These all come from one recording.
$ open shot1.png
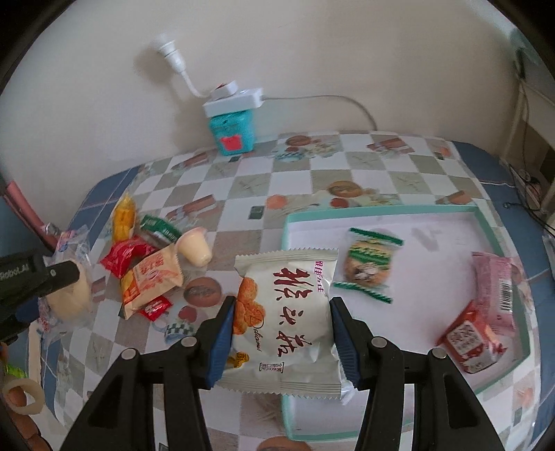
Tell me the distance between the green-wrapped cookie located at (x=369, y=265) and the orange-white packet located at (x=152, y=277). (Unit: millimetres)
242 millimeters

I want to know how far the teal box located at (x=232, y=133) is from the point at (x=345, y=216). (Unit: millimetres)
275 millimeters

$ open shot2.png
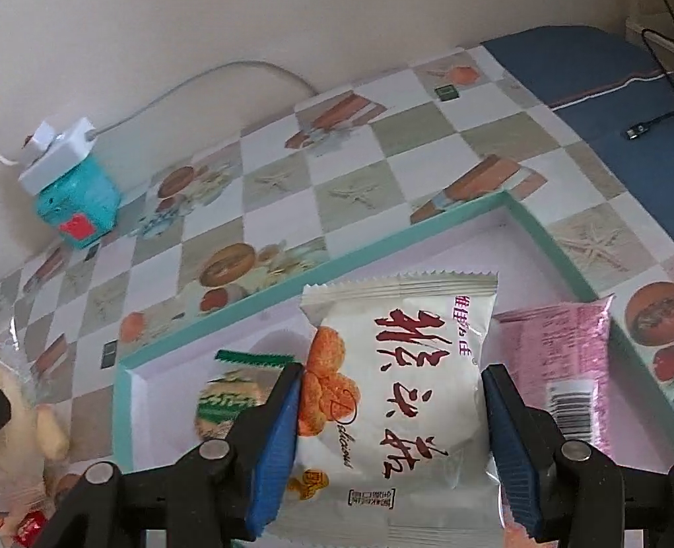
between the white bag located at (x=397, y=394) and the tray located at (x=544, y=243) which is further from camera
the tray

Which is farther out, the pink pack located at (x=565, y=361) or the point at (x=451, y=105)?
the point at (x=451, y=105)

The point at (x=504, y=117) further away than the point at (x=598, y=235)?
yes

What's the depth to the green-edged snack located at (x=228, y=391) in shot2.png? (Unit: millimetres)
222 millimeters

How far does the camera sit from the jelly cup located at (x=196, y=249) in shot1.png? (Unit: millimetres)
243 millimeters

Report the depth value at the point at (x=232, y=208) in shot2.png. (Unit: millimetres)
362 millimeters

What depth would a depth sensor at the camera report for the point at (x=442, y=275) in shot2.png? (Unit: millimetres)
128 millimeters

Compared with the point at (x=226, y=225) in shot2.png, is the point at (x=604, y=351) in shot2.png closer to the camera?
yes

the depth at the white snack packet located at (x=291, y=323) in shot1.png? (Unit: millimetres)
103 millimeters

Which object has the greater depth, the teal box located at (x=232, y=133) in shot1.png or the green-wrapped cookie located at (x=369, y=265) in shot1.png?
the teal box

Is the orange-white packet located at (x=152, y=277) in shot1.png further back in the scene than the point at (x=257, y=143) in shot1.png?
no

